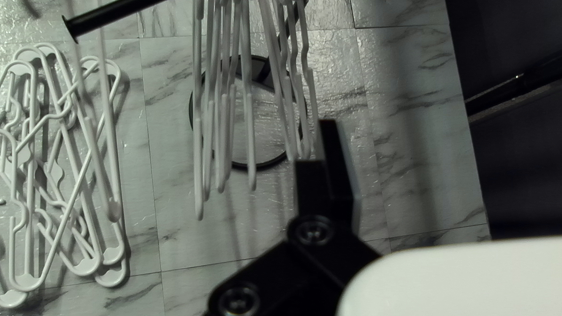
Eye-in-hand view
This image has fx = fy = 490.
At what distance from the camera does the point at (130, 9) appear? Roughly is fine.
30 cm.
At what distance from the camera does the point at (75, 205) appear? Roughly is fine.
59 cm.
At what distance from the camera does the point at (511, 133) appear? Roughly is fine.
81 cm.
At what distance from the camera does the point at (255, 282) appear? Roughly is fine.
10 cm.
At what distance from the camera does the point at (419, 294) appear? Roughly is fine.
7 cm.
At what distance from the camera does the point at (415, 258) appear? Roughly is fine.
8 cm.
